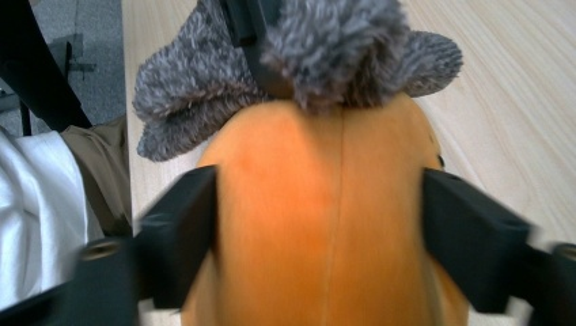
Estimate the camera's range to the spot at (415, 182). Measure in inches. 3.2 inches
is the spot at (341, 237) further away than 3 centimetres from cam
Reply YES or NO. YES
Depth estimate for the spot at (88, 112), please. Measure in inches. 41.7 inches
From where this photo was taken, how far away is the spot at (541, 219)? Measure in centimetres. 18.4 centimetres
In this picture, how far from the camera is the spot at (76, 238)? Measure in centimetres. 25.5 centimetres
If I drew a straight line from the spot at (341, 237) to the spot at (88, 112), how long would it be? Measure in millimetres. 1245 millimetres
